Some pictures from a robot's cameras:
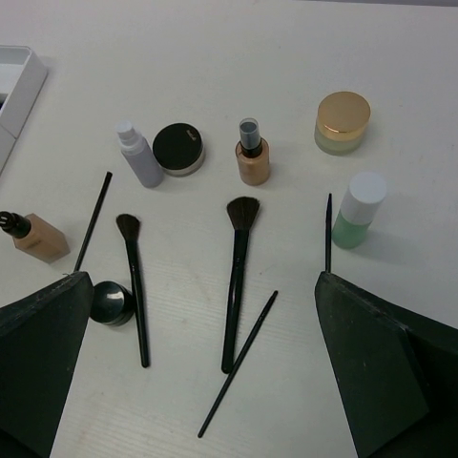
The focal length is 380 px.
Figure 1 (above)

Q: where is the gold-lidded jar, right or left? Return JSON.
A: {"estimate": "right"}
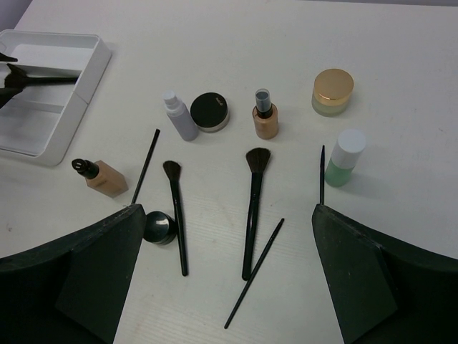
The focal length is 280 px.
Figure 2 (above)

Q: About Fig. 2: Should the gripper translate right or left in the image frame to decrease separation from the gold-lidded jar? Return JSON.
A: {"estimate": "right"}
